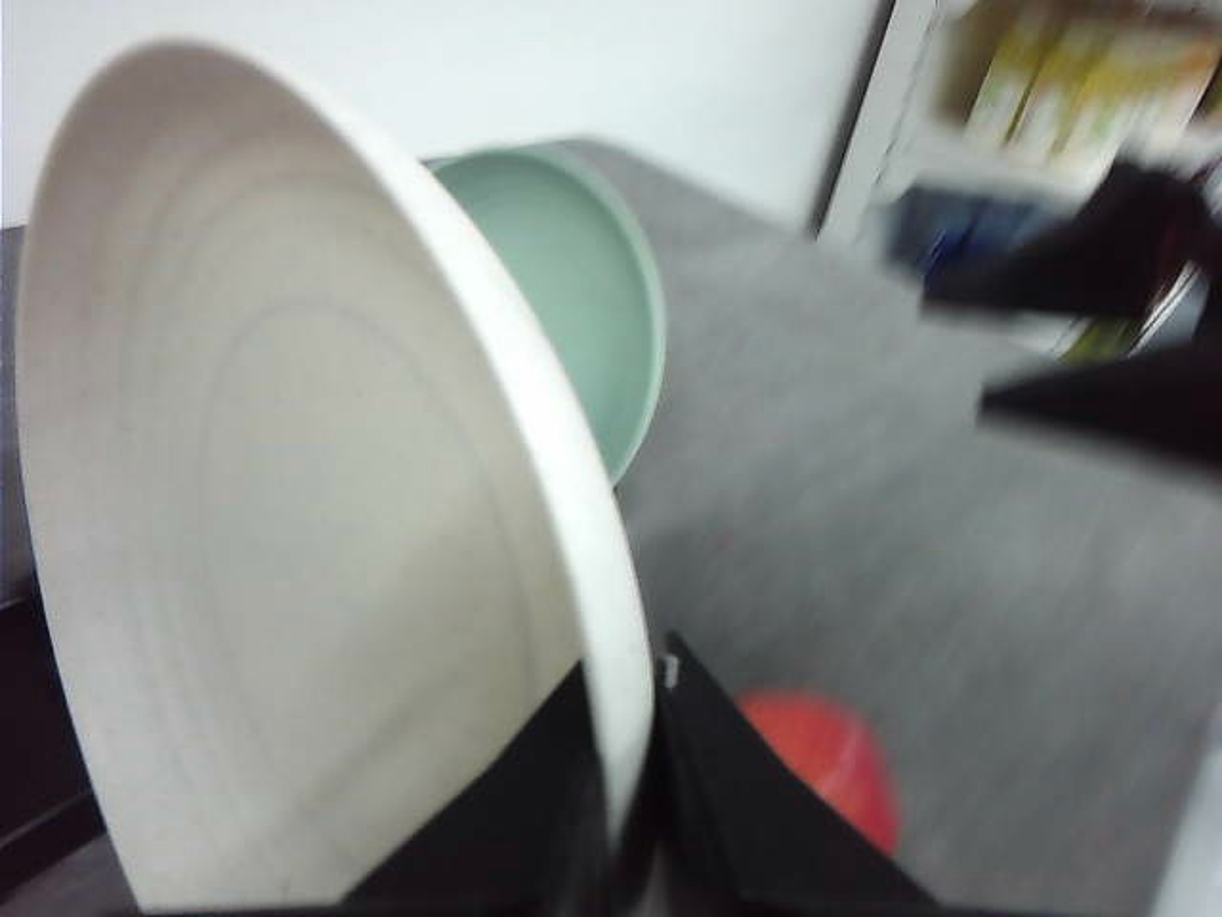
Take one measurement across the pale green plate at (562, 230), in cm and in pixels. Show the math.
Real span ≈ 14.8 cm
Edge pixels: (508, 151), (654, 404)
Apparent span = √((654 - 508)² + (404 - 151)²) = 292 px
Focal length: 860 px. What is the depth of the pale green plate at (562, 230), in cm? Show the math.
Depth = focal length · real span / apparent span = 860 · 14.8 / 292 = 43.6 cm
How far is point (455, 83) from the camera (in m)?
0.880
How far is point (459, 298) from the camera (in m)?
0.087
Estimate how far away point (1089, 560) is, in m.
0.582
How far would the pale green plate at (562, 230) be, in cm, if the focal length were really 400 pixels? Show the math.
Depth = focal length · real span / apparent span = 400 · 14.8 / 292 = 20.3 cm
